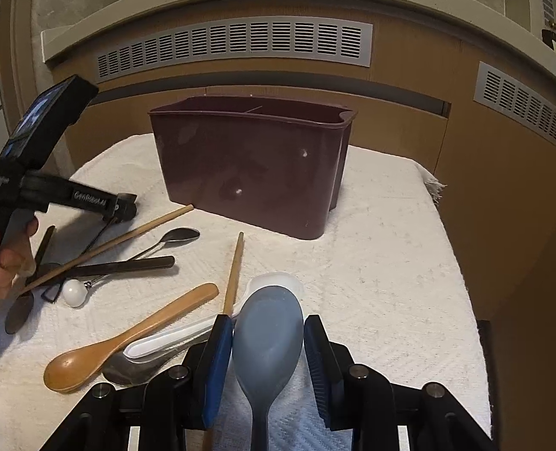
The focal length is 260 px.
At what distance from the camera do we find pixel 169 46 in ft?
1.288

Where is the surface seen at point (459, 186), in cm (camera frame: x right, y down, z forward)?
(35.5, -8.7, 42.5)

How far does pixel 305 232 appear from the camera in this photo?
0.741ft

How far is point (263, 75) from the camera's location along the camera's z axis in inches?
16.27

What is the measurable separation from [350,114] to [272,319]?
174mm

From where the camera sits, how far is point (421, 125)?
38.8 cm

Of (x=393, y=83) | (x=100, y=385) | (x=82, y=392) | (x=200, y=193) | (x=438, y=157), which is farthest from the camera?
(x=438, y=157)

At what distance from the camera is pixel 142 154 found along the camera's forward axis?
398mm

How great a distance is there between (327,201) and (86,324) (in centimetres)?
21.5

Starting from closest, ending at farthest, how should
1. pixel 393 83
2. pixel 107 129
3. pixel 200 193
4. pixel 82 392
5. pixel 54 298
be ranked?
pixel 82 392 < pixel 54 298 < pixel 200 193 < pixel 393 83 < pixel 107 129

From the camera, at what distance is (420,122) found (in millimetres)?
386

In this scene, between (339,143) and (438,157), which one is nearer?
(339,143)

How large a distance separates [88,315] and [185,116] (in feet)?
0.600

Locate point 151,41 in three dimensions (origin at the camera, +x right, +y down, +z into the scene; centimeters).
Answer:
(-24.4, -38.0, 38.8)

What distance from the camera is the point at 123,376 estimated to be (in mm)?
119

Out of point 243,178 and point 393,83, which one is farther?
point 393,83

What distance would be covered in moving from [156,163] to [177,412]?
1.238ft

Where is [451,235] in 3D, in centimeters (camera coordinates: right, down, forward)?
(38.2, 1.1, 48.8)

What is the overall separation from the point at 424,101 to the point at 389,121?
78 mm

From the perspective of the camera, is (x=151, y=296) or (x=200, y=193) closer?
(x=151, y=296)

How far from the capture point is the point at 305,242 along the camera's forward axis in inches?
8.99

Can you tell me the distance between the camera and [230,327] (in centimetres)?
11.3

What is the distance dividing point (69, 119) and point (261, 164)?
0.155 m
